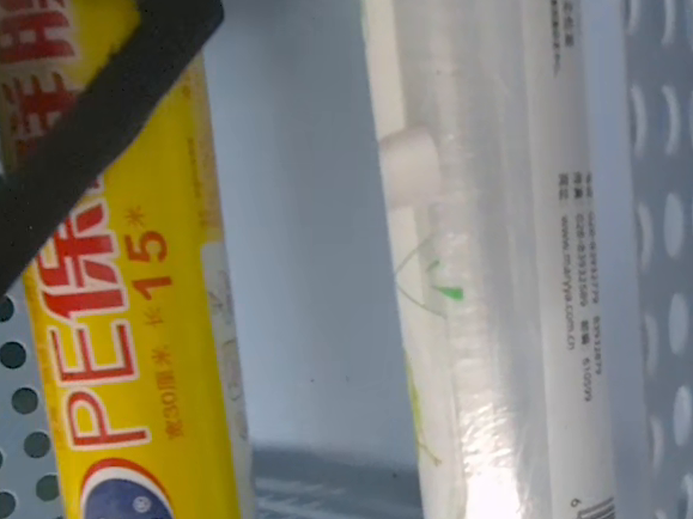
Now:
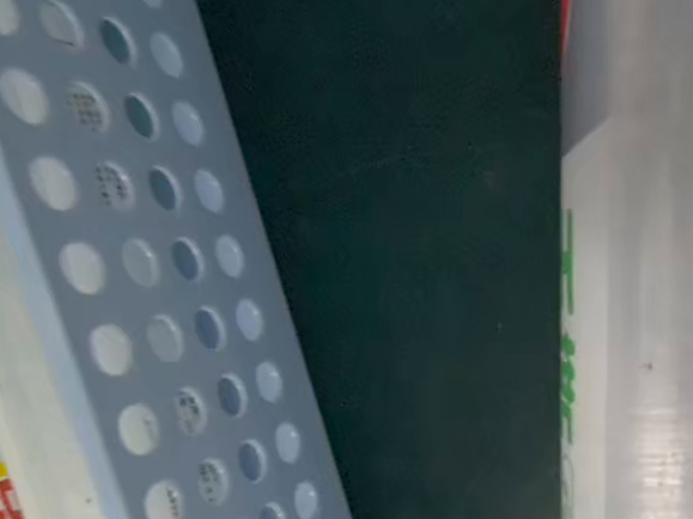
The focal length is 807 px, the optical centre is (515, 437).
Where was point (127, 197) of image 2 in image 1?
out of view
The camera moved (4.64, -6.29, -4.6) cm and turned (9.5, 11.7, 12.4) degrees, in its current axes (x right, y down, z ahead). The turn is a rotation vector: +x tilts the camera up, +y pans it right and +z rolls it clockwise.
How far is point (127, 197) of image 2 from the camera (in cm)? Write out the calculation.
In image 1: out of view, so can't triangulate
Depth by eye: about 16.5 cm
